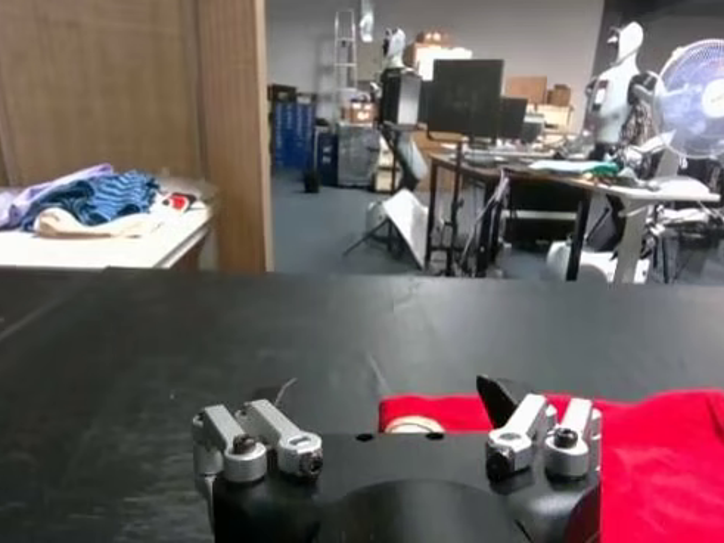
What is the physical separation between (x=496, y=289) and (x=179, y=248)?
565 mm

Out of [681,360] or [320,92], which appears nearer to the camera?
[681,360]

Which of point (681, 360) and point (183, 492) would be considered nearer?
point (183, 492)

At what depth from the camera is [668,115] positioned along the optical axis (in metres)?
1.527

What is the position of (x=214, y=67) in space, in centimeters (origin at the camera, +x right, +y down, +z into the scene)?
(-36.6, -50.7, 120.7)

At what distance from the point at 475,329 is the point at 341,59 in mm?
6891

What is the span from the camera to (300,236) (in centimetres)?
401.7

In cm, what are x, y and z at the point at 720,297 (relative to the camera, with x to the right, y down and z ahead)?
(47.3, 3.4, 62.4)

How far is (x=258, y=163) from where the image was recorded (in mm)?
1008

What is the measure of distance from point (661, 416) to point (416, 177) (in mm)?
3726

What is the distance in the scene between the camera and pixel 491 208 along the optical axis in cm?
222.6

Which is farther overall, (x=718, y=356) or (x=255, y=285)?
(x=255, y=285)

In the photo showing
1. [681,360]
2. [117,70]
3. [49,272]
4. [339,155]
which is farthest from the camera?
[339,155]

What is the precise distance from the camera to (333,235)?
4111mm

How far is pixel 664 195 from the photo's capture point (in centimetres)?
150.8

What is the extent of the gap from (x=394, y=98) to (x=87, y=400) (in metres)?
2.930

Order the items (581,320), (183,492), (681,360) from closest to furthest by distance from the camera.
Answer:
(183,492) < (681,360) < (581,320)

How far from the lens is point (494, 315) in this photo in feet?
1.779

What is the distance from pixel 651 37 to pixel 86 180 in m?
7.119

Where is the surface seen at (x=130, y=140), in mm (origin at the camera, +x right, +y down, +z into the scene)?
(-634, -357, 1332)

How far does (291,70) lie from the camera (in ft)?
22.558

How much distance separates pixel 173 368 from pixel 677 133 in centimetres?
171.6

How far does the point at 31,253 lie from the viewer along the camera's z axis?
69.7cm
